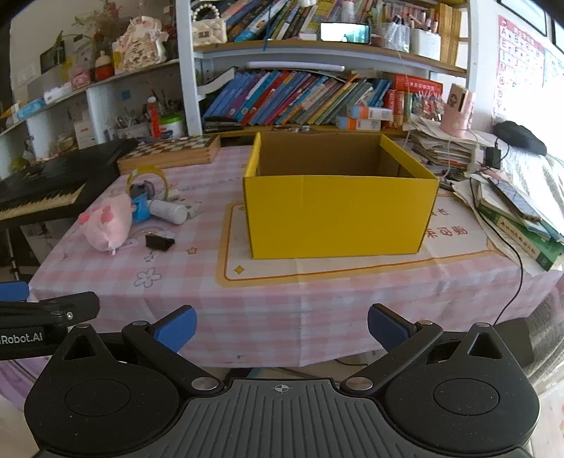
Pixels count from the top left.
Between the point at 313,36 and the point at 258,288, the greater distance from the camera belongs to the point at 313,36.
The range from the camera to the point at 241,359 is 38.4 centimetres.
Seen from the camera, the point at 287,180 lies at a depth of 27.0 centimetres.
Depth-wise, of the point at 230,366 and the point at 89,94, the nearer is the point at 230,366.
